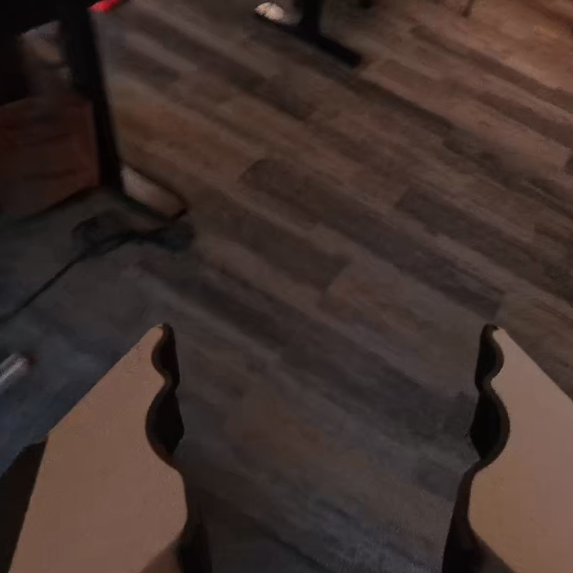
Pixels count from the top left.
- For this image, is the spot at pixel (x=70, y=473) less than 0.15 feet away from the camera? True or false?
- False
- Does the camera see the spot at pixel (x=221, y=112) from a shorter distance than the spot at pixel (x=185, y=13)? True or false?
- True
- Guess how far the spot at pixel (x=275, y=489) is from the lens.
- 3.5 feet
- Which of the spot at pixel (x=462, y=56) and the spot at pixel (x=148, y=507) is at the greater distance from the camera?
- The spot at pixel (x=462, y=56)
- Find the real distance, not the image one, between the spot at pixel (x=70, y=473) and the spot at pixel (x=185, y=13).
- 8.8 feet
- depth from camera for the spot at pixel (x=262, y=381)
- 4.1 feet
